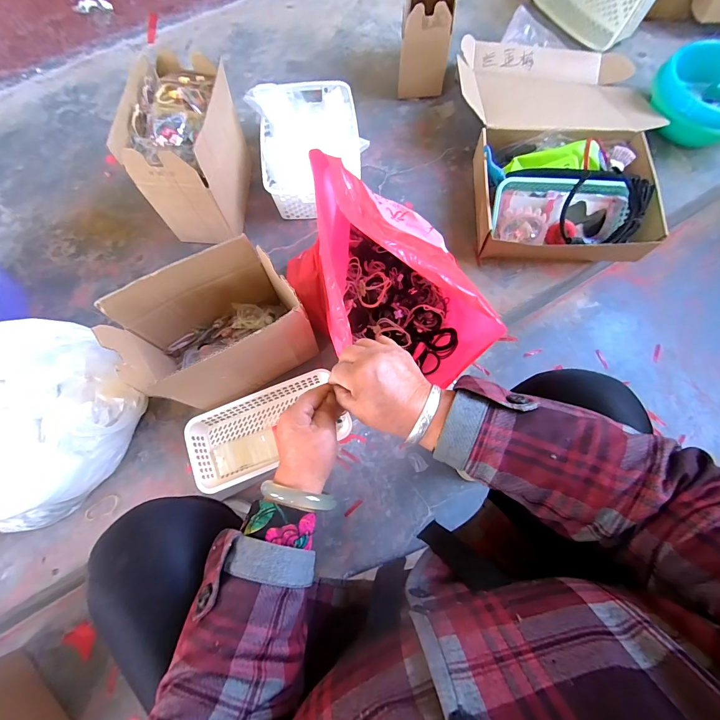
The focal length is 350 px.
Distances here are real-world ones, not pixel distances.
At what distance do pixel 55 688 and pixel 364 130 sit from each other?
4.455 feet

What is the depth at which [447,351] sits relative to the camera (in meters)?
0.58

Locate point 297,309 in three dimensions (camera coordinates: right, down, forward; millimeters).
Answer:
(-84, -68, 469)

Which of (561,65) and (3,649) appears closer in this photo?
(3,649)

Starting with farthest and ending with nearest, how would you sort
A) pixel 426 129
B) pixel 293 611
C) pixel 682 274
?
1. pixel 682 274
2. pixel 426 129
3. pixel 293 611

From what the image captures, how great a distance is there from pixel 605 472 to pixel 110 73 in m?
1.35

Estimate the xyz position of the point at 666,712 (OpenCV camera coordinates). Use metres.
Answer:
(0.144, 0.166, 0.164)

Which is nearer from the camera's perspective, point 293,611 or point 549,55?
point 293,611

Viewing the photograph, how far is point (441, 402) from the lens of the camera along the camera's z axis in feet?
1.05

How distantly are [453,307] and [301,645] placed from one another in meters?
0.49

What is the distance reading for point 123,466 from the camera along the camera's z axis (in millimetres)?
612

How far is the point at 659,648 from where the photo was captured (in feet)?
0.63

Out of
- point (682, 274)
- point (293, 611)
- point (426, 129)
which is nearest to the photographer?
point (293, 611)

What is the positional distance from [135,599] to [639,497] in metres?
0.43

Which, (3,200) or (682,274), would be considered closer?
(3,200)

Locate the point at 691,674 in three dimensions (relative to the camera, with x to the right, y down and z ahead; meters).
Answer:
(0.165, 0.157, 0.173)

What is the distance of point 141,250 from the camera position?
29.07 inches

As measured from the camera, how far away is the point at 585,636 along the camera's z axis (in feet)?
0.68

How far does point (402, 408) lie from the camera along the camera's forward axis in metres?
0.32

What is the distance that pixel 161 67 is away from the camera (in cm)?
62.5

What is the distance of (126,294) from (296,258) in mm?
327

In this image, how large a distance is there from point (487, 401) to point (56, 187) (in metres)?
1.04

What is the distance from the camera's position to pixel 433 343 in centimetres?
61.2
